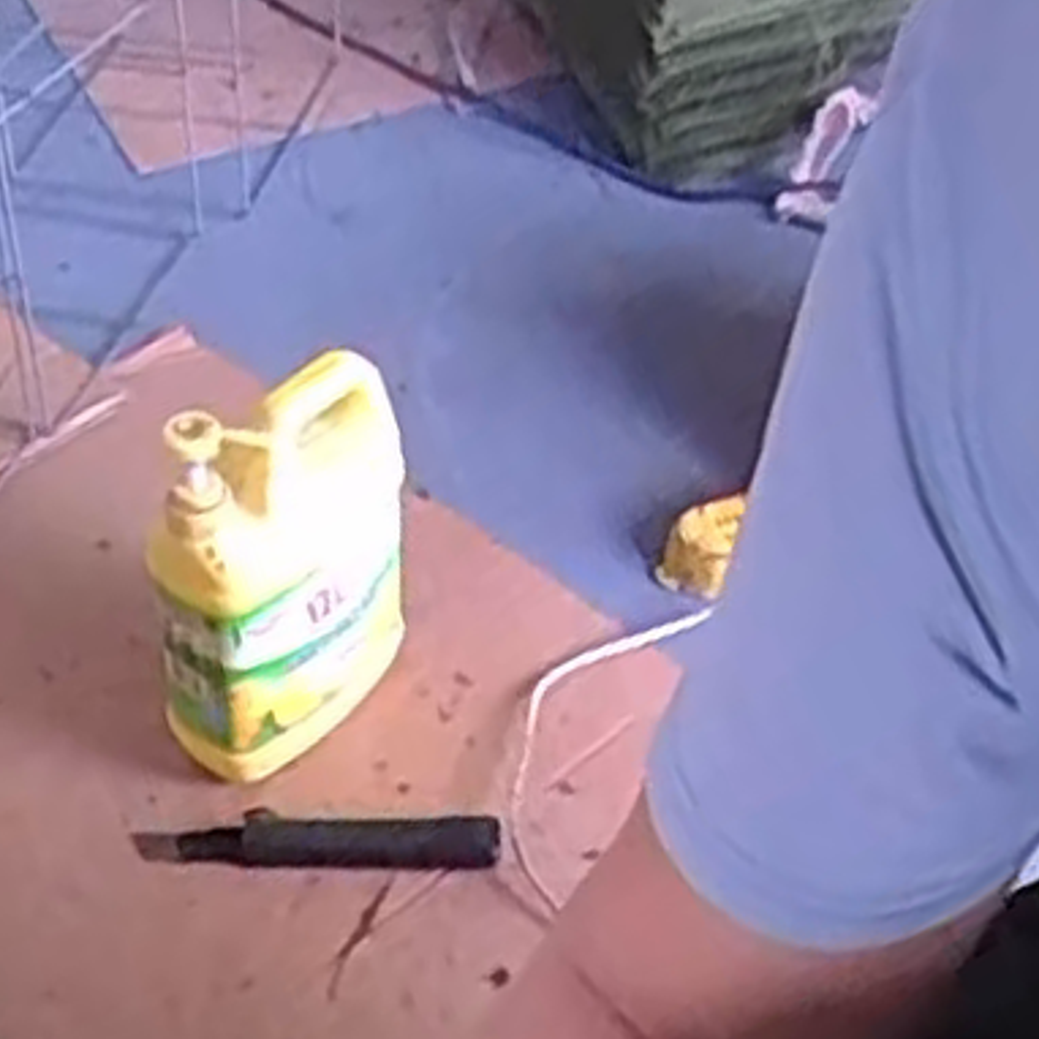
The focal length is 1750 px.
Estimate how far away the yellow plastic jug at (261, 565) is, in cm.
92.9
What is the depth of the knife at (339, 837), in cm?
94.2
